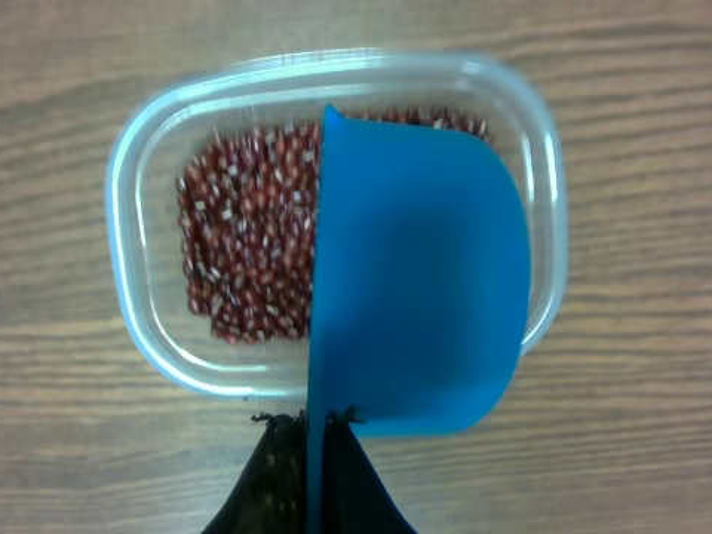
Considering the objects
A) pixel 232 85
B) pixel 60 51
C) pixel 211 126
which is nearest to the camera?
pixel 232 85

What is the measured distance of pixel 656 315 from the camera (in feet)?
0.831

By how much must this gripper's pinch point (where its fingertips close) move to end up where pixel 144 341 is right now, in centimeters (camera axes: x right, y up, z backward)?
(-6.9, 0.7, -7.3)

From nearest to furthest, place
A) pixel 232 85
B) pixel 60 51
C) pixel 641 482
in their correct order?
1. pixel 232 85
2. pixel 60 51
3. pixel 641 482

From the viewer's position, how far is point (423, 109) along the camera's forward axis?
19.1 centimetres

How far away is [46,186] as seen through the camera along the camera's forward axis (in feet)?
0.750

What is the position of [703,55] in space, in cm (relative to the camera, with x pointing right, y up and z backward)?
(16.6, 10.1, -24.1)

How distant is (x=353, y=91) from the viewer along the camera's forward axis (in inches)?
6.91

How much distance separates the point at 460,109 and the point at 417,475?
0.184 m

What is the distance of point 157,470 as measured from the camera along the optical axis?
24.8 centimetres

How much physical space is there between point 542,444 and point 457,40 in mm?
208

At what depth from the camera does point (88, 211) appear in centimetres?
23.1

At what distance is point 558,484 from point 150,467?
0.216 metres

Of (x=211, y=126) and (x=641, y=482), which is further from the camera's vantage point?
(x=641, y=482)

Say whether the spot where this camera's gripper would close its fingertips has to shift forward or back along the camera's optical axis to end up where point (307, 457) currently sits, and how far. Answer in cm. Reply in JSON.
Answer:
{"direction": "back", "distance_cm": 2.1}

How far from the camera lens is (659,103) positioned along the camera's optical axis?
242 mm

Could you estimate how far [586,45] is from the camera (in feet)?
0.777

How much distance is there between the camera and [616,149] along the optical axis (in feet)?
0.797

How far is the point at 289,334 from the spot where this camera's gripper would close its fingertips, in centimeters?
11.5

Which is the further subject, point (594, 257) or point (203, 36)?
point (594, 257)

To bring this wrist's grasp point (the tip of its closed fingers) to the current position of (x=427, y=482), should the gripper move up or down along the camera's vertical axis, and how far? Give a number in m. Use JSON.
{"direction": "down", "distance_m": 0.080}

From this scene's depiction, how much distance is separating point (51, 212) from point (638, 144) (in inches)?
11.53

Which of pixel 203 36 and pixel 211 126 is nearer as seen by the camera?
pixel 211 126

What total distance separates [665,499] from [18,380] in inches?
13.65

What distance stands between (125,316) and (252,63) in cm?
13.6

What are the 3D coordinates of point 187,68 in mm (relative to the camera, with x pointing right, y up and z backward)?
(-82, 96, -227)

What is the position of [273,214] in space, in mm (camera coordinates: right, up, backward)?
(-35, 22, -199)
